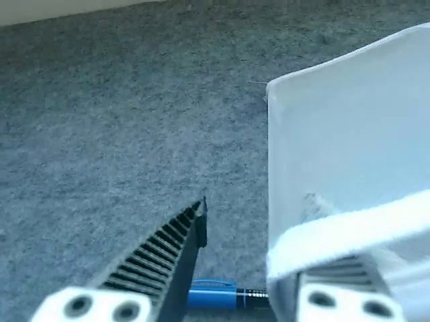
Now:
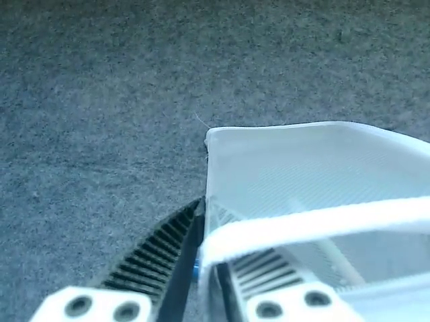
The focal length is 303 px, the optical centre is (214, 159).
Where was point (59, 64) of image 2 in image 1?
[44, 106]
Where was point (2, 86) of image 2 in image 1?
out of view
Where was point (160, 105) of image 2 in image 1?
[145, 124]
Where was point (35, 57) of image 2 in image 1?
[22, 104]
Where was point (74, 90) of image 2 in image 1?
[57, 125]
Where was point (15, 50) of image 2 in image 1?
[2, 102]
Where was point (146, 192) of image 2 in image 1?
[130, 211]
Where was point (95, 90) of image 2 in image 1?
[78, 121]
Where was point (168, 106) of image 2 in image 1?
[153, 124]
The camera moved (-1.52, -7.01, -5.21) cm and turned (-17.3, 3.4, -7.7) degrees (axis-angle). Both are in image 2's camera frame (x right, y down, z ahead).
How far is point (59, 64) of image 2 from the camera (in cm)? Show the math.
Same point in image 1: (44, 106)
Lens distortion: small
With the camera's turn undone = (44, 106) rotated by (17.3, -3.4, 7.7) degrees = (13, -30)
Shift in y = -30 - 64 = -94 px
Pixels from centre = -30 - 159 = -189 px
Depth = (focal length * move down - pixels from centre * move ahead) / shift = (303 * (-7.01) - (-189) * (-5.21)) / (-94) = (-2124.03 - 984.69) / (-94) = -3108.72 / (-94) = 33.1 cm
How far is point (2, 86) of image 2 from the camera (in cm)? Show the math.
Same point in image 1: out of view, so can't triangulate
Depth by eye: about 32.5 cm
